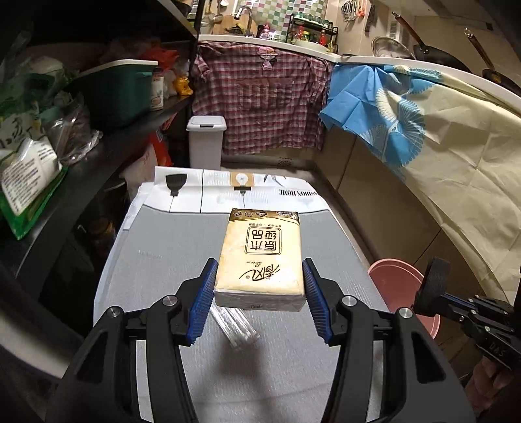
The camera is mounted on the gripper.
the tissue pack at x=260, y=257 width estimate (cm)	5.1
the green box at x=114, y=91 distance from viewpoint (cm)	28.3
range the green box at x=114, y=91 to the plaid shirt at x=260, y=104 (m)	0.876
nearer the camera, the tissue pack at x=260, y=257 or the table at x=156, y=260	tissue pack
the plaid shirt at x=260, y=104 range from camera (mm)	1021
